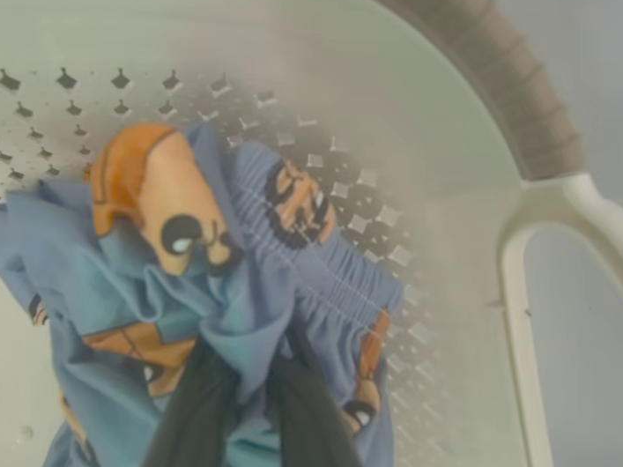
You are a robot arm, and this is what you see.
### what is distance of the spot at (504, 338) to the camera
0.113 m

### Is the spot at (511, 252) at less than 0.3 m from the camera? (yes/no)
Yes

